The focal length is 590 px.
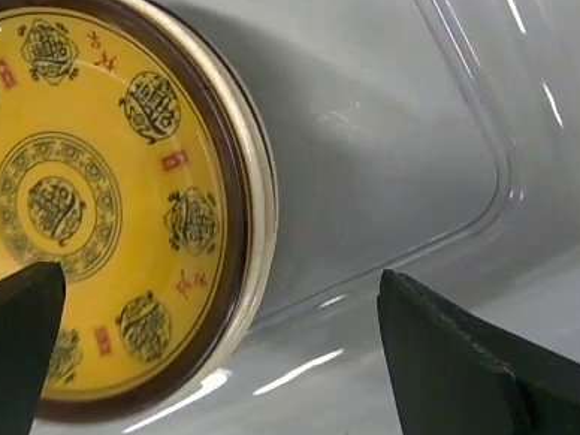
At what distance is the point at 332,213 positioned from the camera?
240 mm

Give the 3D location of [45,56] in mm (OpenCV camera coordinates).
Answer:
(-84, -55, 194)

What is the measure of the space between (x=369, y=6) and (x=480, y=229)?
95 mm

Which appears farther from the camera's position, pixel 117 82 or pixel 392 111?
pixel 392 111

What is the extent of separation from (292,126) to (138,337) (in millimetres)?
102

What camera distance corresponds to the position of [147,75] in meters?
0.19

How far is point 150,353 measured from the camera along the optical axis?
0.20 meters

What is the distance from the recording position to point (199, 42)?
0.596 ft

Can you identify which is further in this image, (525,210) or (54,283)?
(525,210)

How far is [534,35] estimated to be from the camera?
21.9 cm

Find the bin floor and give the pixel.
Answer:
[435,75]

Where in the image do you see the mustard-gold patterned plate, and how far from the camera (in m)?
(63, 202), 0.206 m

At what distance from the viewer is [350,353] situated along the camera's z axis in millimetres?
248

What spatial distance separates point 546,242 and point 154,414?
182 mm

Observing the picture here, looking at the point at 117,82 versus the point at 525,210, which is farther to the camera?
the point at 525,210

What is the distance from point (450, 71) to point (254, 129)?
0.285 ft

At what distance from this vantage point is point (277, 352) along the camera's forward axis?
0.25 metres

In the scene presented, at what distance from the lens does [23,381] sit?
0.12 metres

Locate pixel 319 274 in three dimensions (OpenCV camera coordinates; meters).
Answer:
(0.012, 0.023, 0.245)
